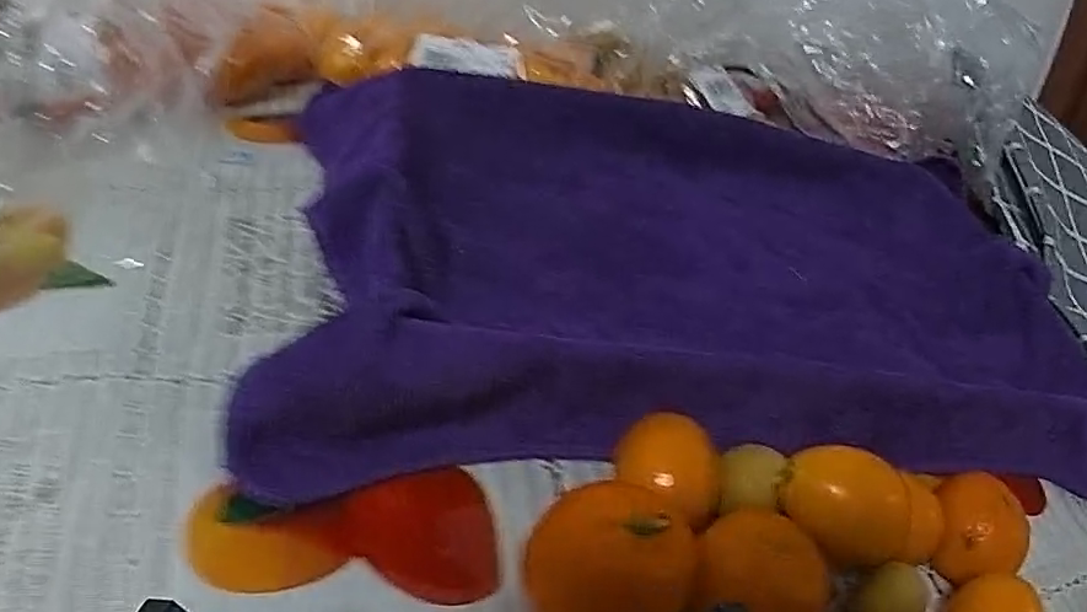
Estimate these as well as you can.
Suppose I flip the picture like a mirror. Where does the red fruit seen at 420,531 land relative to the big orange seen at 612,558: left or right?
right
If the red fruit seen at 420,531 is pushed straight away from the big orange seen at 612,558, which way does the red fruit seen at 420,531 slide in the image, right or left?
left
